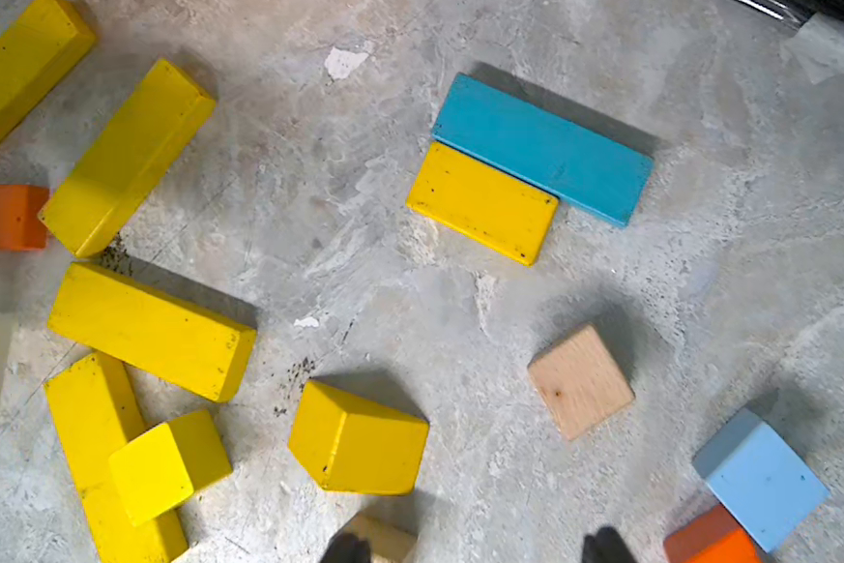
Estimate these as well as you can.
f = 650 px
Considering the gripper fingers open to 42 mm, is the yellow bar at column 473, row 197 too wide to fit between them?
Nope.
Image-space vertical direction needed to move the yellow bar onto the short yellow brick at column 111, row 314: up or down?
down
in this photo, which way does the yellow bar have to slide to end up at the short yellow brick at column 111, row 314: right or left?
left
Getting the yellow block at column 150, row 130 to the yellow bar means moving it which way on screen, right or left?
right
Is the width of the yellow block at column 150, row 130 under 64 mm?
Yep.
If someone slid the short yellow brick at column 111, row 314 over to the yellow block at column 150, row 130, would it travel up or down in the frame?
up
